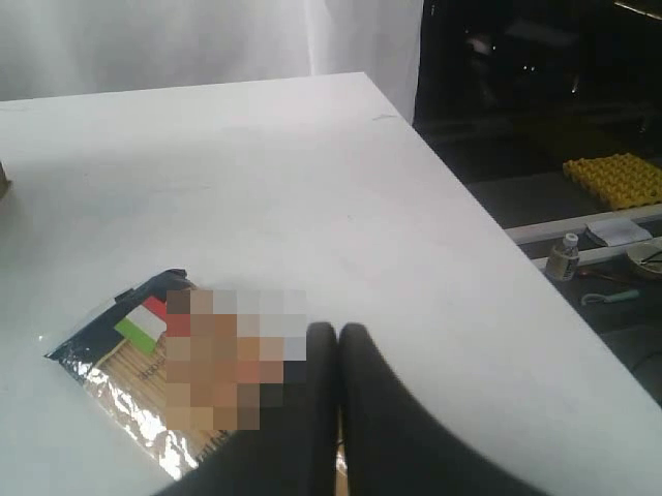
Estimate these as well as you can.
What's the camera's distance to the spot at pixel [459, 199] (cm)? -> Maybe 48.3 cm.
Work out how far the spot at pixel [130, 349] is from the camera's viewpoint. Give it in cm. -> 30.8 cm or so.
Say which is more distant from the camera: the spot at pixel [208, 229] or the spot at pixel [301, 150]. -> It would be the spot at pixel [301, 150].
